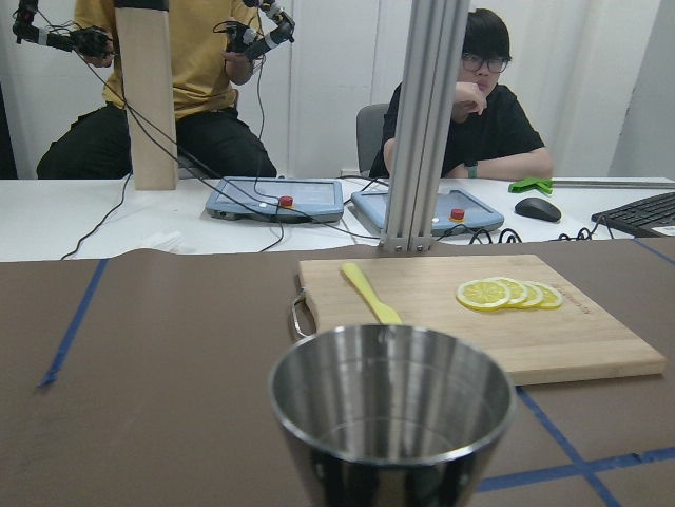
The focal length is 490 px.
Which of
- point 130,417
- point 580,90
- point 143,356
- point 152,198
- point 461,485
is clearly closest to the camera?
point 461,485

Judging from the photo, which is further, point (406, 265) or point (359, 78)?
point (359, 78)

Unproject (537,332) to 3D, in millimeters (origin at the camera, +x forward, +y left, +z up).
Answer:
(497, -202, -77)

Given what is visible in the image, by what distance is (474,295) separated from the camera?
0.545 meters

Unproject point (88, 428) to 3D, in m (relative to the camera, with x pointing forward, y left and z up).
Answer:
(0.369, 0.188, -0.129)

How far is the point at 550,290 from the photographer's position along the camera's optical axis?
0.573 m

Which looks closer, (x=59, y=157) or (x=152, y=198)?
(x=152, y=198)

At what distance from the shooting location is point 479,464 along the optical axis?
0.183 metres

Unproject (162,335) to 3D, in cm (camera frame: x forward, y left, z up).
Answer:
(48.1, 17.2, -7.7)

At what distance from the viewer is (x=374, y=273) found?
593 millimetres

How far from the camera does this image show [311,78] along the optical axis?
241.3 centimetres

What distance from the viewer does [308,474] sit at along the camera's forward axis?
19.2cm

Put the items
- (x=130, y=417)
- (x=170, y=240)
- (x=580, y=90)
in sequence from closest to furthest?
(x=130, y=417) → (x=170, y=240) → (x=580, y=90)

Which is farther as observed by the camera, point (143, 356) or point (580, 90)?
point (580, 90)

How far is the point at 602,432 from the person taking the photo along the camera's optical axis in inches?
15.65

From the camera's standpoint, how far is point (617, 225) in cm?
113.3

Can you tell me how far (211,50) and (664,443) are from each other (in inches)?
59.27

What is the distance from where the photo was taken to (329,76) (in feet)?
7.973

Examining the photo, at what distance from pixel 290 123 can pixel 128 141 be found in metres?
1.188

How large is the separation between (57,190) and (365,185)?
29.19 inches

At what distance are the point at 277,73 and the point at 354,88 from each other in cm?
39.8

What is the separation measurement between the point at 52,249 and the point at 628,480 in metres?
0.895

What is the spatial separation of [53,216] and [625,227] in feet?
4.083
